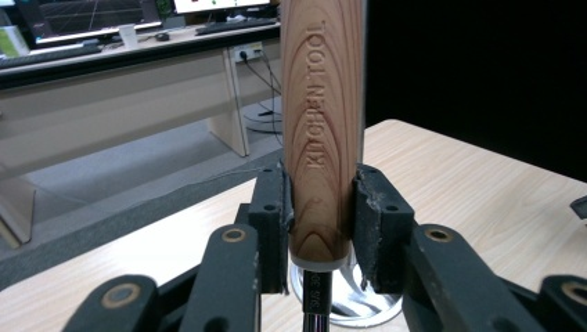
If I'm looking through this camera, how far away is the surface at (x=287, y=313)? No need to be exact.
Its depth is about 14 inches.

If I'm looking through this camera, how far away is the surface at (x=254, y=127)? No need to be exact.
Its depth is about 95 inches.

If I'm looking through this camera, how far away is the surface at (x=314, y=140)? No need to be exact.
Its depth is about 4 inches.

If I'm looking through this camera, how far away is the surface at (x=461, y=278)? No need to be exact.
Its depth is about 2 inches.

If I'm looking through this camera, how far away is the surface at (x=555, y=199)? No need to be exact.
Its depth is about 18 inches.

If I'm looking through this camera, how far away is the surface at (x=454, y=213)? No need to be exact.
Its depth is about 18 inches.

